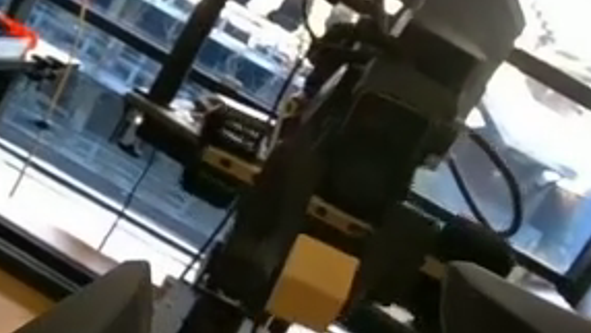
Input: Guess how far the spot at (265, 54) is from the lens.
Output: 3399 millimetres from the camera.
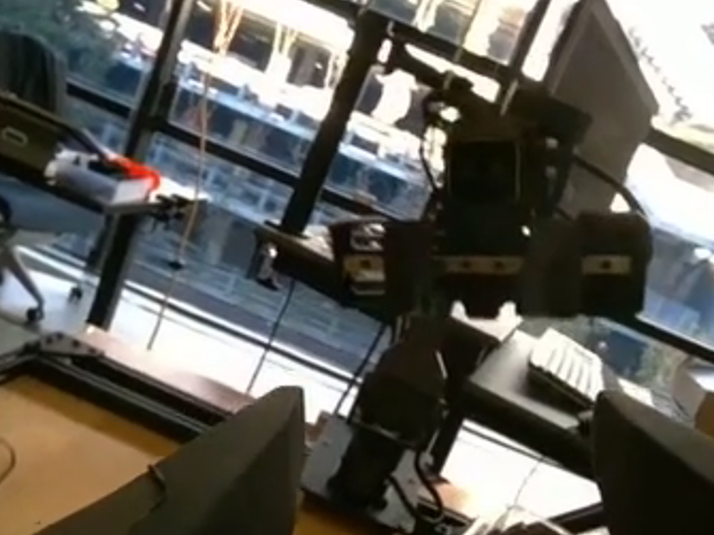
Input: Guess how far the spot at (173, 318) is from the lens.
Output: 3394 millimetres from the camera.
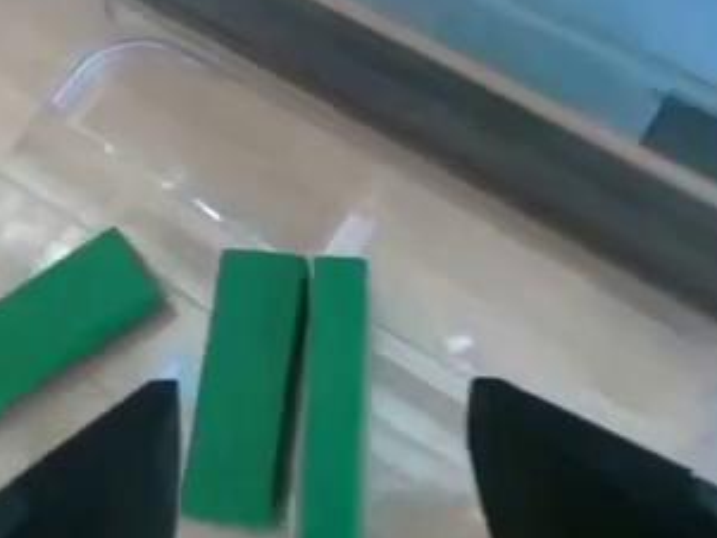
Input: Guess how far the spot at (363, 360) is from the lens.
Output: 195 millimetres from the camera.
